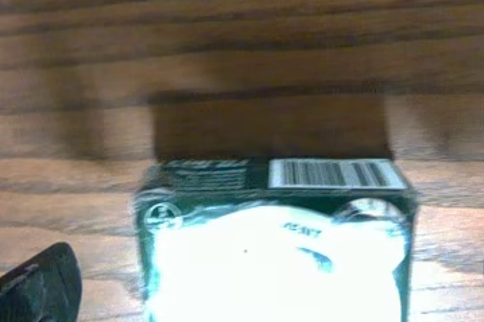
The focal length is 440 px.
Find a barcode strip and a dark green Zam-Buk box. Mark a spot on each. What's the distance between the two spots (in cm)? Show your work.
Barcode strip: at (295, 173), depth ~ 10.3 cm
Dark green Zam-Buk box: at (278, 236), depth ~ 9.0 cm
Difference across the image ~ 1.2 cm
Depth difference = 10.3 - 9.0 = 1.3 cm
Straight-line distance = sqrt(difference across the image**2 + depth difference**2) = sqrt(1.2**2 + 1.3**2) = 1.8 cm
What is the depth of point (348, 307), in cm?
9.4
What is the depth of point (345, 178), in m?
0.099
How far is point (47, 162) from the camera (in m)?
0.120
